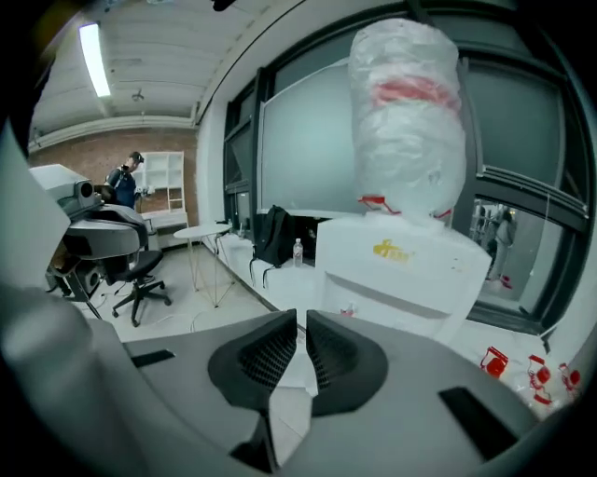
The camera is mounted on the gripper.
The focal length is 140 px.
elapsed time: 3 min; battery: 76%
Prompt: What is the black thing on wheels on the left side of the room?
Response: An office chair.

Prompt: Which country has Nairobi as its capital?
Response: Nairobi is the capital of Kenya.

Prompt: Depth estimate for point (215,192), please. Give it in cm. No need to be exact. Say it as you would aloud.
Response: Two hundred seventeen centimetres.

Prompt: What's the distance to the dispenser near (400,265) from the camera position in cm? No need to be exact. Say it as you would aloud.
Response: Twenty-one centimetres.

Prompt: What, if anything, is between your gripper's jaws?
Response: A pale, pointed strip that looks white or light grey sits at the gripper's jaws, but it isn't clear what it is.

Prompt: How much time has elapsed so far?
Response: 3 minutes have elapsed.

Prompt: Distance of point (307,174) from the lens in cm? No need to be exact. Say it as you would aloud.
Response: One hundred fifteen centimetres.

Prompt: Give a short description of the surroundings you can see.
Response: This is an indoor room with a brick wall at the back, a bright ceiling light and large dark-framed windows along one side. A white dispenser with a plastic-wrapped bottle on top stands ahead, and a round table, a black office chair and a person are farther back on the left.

